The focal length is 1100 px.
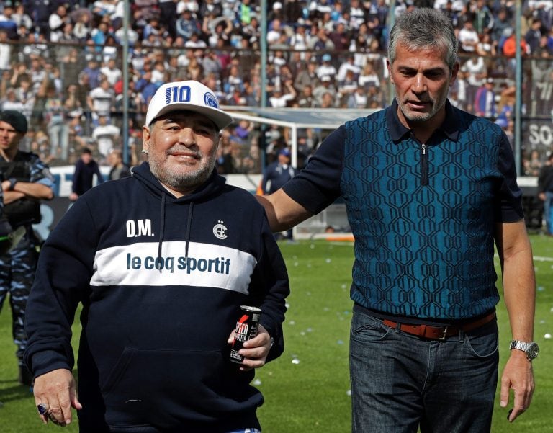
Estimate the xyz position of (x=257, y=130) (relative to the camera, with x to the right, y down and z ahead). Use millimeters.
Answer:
(-488, -2211, 28125)

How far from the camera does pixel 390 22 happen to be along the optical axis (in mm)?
29703

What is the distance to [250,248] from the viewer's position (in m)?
3.96

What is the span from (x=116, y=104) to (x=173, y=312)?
23617 millimetres

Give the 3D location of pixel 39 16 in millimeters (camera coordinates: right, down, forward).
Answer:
(-6000, -5044, 27797)

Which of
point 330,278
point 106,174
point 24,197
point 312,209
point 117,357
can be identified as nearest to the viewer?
point 117,357

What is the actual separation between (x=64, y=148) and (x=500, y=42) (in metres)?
13.5

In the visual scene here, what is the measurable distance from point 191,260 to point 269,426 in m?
4.19

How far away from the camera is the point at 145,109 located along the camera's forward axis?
27.6 meters

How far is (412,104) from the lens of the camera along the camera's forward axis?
4.22 m

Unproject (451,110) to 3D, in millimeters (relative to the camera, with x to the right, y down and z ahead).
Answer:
(701, -423, 4395)

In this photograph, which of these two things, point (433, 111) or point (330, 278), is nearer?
point (433, 111)

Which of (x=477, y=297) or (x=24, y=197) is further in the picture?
(x=24, y=197)

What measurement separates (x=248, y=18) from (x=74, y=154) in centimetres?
710

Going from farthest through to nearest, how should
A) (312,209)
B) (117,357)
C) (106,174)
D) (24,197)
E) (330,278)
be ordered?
(106,174) > (330,278) > (24,197) > (312,209) > (117,357)

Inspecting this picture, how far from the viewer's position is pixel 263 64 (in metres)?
28.7

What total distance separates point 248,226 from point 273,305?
0.32m

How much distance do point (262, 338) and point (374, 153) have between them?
0.95m

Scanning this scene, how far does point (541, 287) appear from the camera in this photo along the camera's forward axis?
16.0 metres

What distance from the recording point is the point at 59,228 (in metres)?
3.81

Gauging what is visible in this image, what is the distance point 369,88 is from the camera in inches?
1149

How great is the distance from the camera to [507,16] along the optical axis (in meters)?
32.3

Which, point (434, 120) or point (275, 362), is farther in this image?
point (275, 362)
